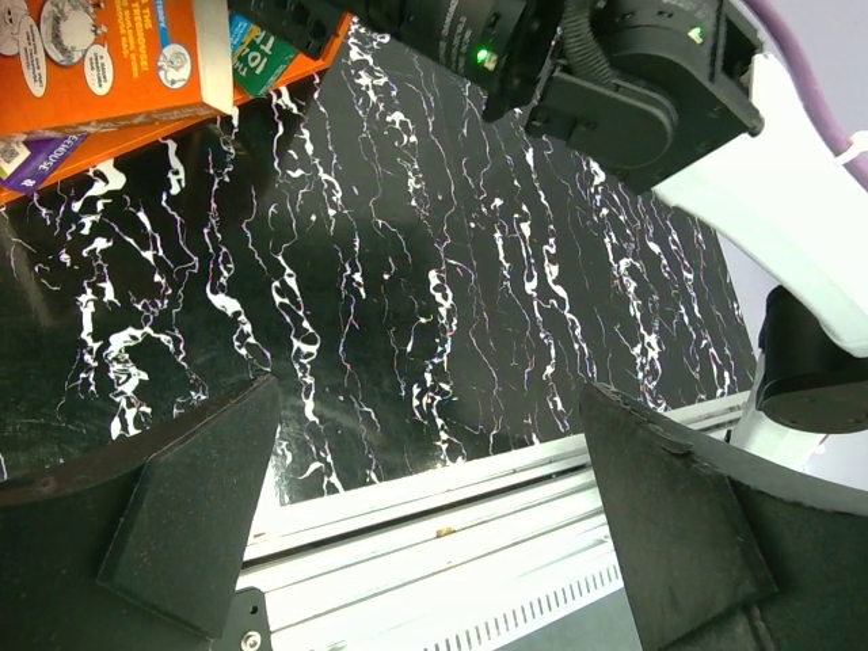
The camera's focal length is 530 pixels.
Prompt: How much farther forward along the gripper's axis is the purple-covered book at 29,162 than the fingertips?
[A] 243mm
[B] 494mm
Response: A

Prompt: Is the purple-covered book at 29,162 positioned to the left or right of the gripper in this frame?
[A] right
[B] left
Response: B

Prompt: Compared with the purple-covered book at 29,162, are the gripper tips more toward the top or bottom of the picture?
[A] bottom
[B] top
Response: A

